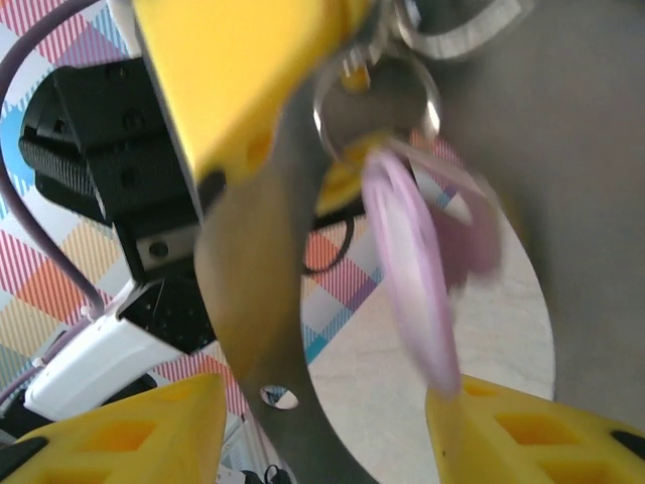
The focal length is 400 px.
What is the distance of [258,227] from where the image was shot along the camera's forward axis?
0.070 meters

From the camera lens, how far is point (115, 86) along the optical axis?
115 millimetres

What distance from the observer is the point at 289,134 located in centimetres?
6.4

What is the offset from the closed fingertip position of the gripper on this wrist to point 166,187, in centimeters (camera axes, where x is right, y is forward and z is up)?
(-4.8, 2.8, 5.2)

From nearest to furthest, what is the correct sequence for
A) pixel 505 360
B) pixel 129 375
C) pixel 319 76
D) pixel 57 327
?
pixel 319 76 → pixel 129 375 → pixel 505 360 → pixel 57 327

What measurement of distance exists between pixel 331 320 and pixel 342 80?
86.4 centimetres

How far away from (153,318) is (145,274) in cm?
12.7

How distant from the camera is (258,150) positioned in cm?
6.8

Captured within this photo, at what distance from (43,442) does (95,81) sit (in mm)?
96

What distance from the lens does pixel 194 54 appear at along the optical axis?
0.065 metres

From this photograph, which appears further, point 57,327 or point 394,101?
point 57,327

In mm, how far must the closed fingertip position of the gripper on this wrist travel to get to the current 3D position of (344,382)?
675

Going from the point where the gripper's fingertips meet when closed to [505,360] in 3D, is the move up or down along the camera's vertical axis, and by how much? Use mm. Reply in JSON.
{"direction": "down", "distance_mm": 125}

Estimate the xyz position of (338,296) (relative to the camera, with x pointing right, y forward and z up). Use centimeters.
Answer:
(4.6, 89.0, -12.0)

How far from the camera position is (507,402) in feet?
0.239

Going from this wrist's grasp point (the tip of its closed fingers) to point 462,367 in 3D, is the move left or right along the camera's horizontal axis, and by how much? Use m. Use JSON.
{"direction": "right", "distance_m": 0.210}

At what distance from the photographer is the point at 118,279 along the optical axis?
2.386 ft

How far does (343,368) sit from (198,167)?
73.2 centimetres

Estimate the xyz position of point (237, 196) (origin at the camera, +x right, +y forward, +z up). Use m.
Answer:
(-0.015, 0.073, 0.009)

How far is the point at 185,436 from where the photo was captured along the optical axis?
6.9 centimetres

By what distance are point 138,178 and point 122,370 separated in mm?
215

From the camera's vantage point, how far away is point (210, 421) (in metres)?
0.083

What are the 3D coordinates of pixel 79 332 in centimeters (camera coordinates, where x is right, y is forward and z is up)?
(-18.1, 29.7, -6.7)

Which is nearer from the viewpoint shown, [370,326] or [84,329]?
[84,329]

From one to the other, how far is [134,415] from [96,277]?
0.741 m

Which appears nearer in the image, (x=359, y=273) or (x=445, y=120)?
(x=445, y=120)

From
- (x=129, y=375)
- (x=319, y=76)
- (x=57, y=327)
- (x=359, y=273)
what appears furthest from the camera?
(x=359, y=273)
